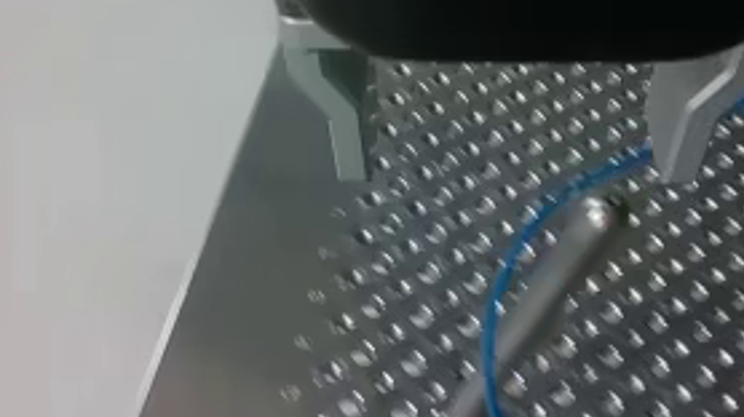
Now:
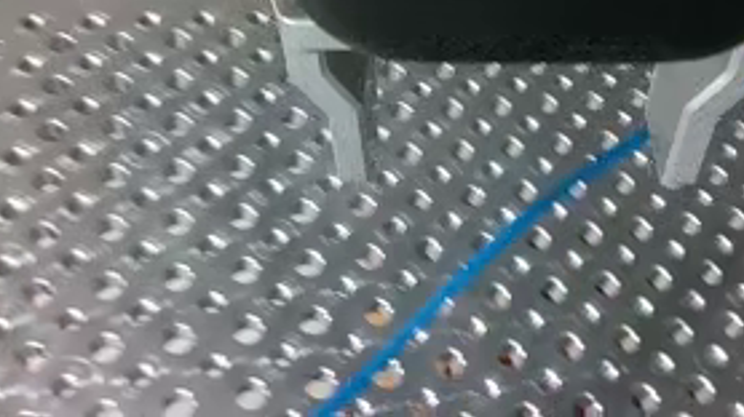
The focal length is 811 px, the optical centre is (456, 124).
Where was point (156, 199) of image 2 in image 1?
[484, 89]
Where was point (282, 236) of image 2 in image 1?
[556, 135]
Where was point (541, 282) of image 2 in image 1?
[723, 217]
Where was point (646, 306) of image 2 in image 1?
out of view
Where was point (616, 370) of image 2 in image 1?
out of view
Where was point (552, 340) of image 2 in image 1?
[722, 253]
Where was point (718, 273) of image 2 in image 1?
out of view
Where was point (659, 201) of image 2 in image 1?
out of view
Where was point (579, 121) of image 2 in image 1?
out of view
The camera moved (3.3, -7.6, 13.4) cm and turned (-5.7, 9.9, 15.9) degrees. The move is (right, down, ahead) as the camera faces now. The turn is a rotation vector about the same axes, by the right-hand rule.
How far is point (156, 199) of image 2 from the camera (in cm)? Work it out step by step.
Match in image 1: (484, 89)
Lens distortion: small
Corrected for the turn = (484, 89) rotated by (5.7, -9.9, -15.9) degrees = (322, 21)
Parallax in y = 21 - 199 = -178 px
Pixels from centre = 21 - 124 = -103 px
Depth = (focal length × move down - pixels from centre × move ahead) / parallax = (811 × (-7.6) - (-103) × 13.4) / (-178) = (-6163.6 - (-1380.2)) / (-178) = -4783.4 / (-178) = 26.9 cm
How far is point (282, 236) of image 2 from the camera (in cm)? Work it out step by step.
Match in image 1: (556, 135)
Lens distortion: small
Corrected for the turn = (556, 135) rotated by (5.7, -9.9, -15.9) degrees = (405, 47)
Parallax in y = 47 - 236 = -189 px
Pixels from centre = 47 - 124 = -77 px
Depth = (focal length × move down - pixels from centre × move ahead) / parallax = (811 × (-7.6) - (-77) × 13.4) / (-189) = (-6163.6 - (-1031.8)) / (-189) = -5131.8 / (-189) = 27.2 cm
